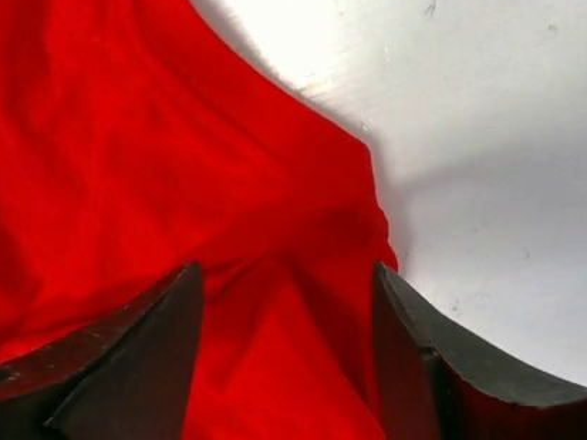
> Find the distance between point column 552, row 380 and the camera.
I'd say 75 millimeters.
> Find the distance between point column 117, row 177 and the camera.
I'd say 208 millimeters.
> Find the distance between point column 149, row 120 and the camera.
I'd say 200 millimeters.
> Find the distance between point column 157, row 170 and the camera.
I'd say 204 millimeters.
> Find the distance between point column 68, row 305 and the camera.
I'd say 220 millimeters.
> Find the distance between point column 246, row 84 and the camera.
I'd say 193 millimeters.
